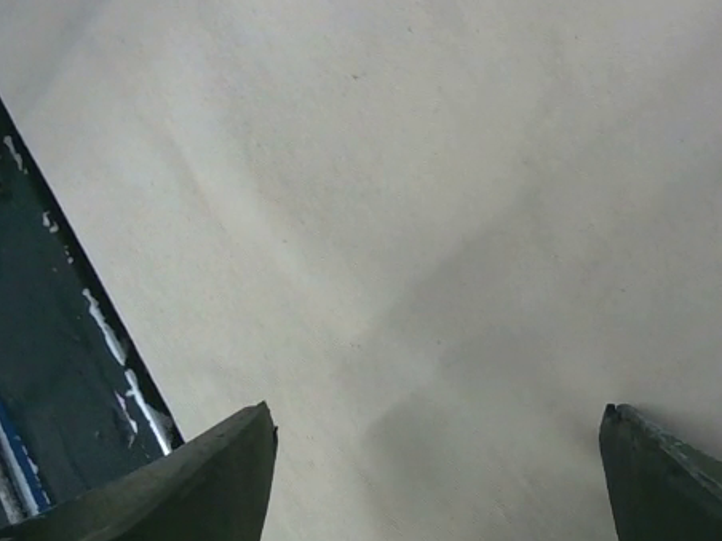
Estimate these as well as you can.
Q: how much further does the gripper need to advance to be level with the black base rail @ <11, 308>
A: ~3.1 in
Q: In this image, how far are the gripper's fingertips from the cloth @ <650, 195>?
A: ~2.6 in
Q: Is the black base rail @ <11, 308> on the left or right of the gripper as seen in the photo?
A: left
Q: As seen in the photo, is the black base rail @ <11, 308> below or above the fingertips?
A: above
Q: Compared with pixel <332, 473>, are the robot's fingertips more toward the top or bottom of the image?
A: top
